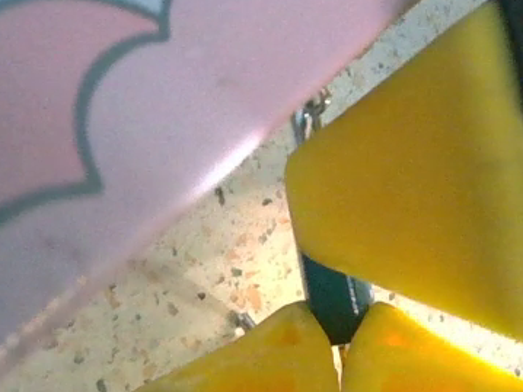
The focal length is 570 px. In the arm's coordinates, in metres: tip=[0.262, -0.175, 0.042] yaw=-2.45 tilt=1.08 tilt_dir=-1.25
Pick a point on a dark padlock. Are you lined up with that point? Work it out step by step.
Dark padlock: at (335, 296)
Going straight down, the gripper lands at: (340, 347)
Error right in the image ≈ -0.005 m
Error up in the image ≈ 0.007 m
Image right, in the arm's axes = (cos(yaw), sin(yaw)) = (cos(-2.45), sin(-2.45)) = (-0.770, -0.638)
Image up, in the arm's axes = (-sin(yaw), cos(yaw)) = (0.638, -0.770)
Move = error right * image right + error up * image up = -0.005 * (-0.770, -0.638) + 0.007 * (0.638, -0.770) = (0.008, -0.002) m
Target = tip + move = (0.262, -0.175) + (0.008, -0.002) = (0.270, -0.177) m
Distance to move = sqrt(0.008^2 + (-0.002)^2) = 0.008 m
Lined up (within 0.02 m)? 0.008 < 0.02, so yes
